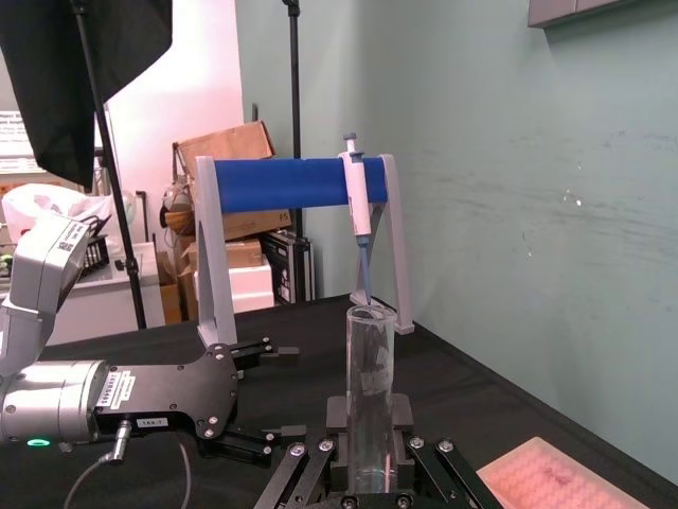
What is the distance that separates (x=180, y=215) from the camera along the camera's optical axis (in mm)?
2026

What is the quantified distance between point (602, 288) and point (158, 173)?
2349 millimetres

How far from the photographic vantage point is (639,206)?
62.9 centimetres

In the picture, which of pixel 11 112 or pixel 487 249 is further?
pixel 11 112

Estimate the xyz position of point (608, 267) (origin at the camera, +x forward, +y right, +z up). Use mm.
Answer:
(685, 439, -11)

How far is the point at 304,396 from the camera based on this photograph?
51.0 cm

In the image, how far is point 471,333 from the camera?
3.285ft

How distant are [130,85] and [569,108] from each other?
7.484 ft

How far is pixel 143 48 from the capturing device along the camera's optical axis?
40.83 inches

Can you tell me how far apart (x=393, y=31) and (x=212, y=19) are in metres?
1.69

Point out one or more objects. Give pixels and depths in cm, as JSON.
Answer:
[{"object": "pipette", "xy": [358, 200], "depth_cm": 59.6}]

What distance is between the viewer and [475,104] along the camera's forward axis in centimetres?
88.7

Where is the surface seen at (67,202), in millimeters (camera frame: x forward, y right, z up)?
(1254, -837, 180)

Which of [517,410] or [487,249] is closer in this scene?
[517,410]

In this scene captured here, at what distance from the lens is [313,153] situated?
5.441ft

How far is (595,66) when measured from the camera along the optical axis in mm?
657

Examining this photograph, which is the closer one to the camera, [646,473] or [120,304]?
[646,473]

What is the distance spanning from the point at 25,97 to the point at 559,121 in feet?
3.48
